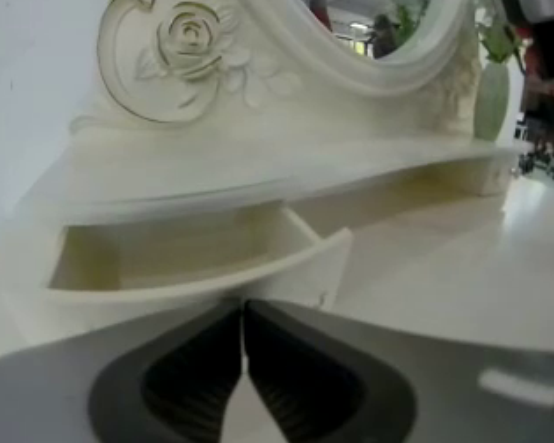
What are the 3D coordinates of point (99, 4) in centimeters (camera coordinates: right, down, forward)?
(-14.6, -18.0, 14.4)

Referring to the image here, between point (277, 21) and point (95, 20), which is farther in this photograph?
point (277, 21)

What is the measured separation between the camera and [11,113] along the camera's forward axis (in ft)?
0.514

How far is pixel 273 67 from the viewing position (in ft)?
0.815

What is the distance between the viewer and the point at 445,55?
14.62 inches

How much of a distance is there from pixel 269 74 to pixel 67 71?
20.0cm

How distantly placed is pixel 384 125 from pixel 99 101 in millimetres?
375

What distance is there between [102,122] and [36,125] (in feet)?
0.233

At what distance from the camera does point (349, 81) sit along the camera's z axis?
0.299m

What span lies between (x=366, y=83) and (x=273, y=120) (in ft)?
0.476

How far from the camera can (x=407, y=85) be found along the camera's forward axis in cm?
35.8

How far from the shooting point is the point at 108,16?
0.150m

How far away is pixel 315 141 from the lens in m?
0.315

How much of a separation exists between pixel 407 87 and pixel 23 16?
1.597 feet

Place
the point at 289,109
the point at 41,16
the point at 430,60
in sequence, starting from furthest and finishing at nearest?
the point at 430,60 > the point at 289,109 > the point at 41,16

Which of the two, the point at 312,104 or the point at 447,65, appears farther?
the point at 447,65

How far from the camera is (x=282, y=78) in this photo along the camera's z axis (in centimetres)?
25.9

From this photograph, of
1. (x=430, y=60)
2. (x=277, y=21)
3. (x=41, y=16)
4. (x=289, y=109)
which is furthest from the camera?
(x=430, y=60)

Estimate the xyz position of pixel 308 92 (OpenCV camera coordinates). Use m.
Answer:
(0.040, -0.148, 0.284)

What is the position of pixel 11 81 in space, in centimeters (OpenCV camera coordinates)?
(-23.8, -11.8, 14.4)

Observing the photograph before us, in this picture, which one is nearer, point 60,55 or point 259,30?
point 60,55

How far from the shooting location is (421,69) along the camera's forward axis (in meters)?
0.361

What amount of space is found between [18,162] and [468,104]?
66.9 cm
